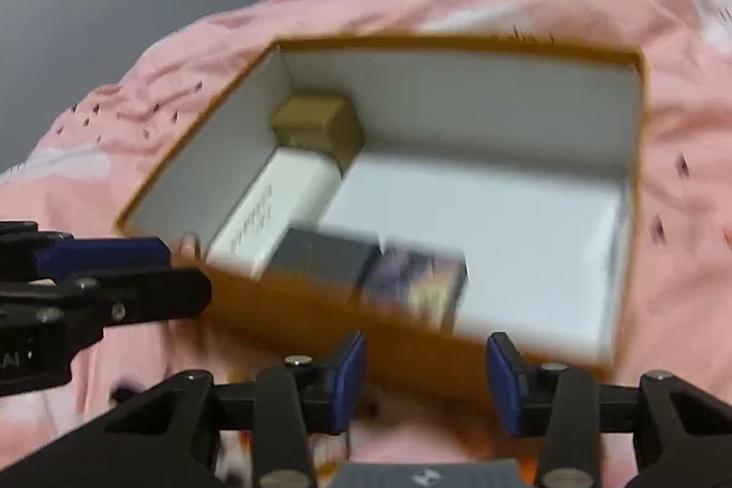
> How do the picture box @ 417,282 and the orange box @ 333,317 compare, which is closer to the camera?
the orange box
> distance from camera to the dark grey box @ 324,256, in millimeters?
about 323 mm
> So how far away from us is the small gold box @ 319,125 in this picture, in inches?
about 14.8 in
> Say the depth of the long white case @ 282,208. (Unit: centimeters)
about 36.6 cm
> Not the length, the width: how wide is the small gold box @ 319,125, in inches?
about 2.2 in
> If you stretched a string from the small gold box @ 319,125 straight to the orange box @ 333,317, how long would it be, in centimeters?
about 22.3 cm
